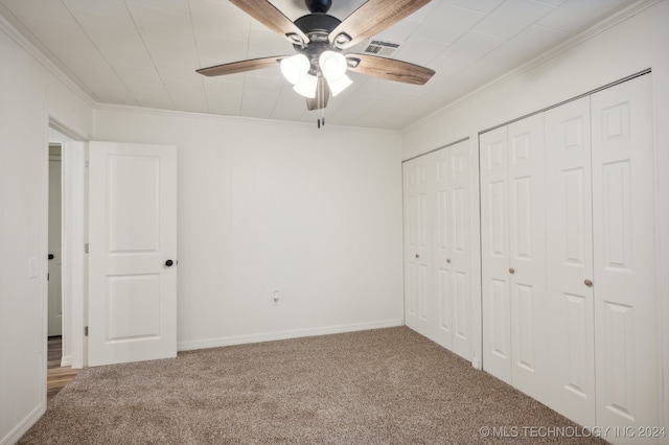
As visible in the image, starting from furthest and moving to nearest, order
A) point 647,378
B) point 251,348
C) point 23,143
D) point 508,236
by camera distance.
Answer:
1. point 251,348
2. point 508,236
3. point 23,143
4. point 647,378

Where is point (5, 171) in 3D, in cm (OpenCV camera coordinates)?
(-196, -30, 200)

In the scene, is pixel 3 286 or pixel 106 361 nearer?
pixel 3 286

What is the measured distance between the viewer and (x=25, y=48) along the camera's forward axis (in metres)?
2.16

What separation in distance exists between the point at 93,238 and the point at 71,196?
0.47 metres

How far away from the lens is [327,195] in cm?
404

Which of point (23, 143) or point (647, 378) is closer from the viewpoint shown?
point (647, 378)

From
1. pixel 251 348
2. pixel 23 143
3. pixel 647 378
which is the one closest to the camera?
pixel 647 378

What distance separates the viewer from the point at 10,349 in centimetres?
203

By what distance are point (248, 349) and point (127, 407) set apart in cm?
126

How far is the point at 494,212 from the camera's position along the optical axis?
285 cm

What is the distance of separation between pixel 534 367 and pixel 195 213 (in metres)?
3.37

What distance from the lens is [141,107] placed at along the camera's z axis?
3.39 m

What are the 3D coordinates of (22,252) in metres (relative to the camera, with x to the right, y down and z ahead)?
(-1.99, 0.19, 2.15)

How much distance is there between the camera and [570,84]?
221 centimetres

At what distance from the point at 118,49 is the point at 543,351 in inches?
143

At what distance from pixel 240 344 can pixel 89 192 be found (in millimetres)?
2122

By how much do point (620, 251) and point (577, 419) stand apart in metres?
1.13

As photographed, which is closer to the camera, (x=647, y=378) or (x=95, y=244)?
(x=647, y=378)

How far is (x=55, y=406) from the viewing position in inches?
95.1

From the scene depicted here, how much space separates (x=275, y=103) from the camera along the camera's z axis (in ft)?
10.9

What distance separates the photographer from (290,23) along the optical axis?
1.47m

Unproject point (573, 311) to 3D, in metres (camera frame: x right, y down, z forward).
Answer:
(1.57, 0.59, 2.21)
